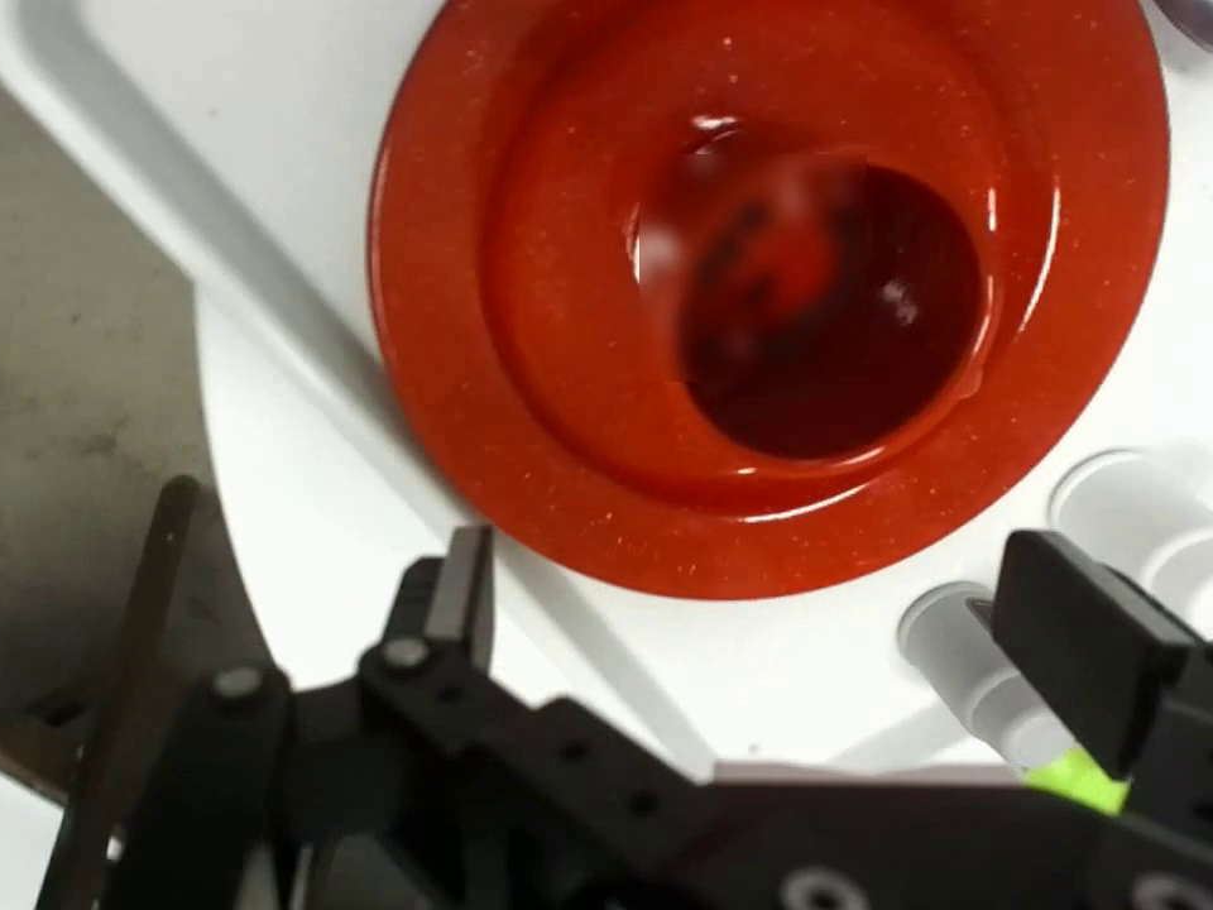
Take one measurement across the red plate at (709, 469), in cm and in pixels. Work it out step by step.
True span ≈ 25.8 cm
Edges: (374, 299), (1140, 299)
Span in pixels = 1140 − 374 = 766 px
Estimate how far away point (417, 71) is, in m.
0.28
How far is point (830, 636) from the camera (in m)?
0.40
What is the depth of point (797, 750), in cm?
43.6
